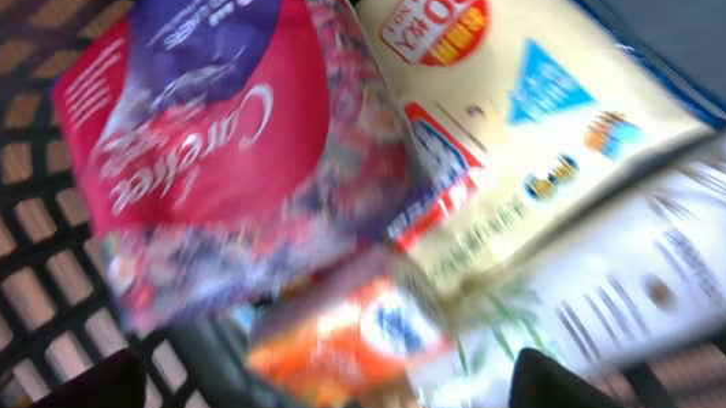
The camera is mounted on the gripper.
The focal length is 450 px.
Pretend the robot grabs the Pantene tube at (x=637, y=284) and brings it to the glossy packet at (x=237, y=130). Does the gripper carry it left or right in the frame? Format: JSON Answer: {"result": "left"}
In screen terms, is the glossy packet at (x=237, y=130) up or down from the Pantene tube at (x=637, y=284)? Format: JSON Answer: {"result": "up"}
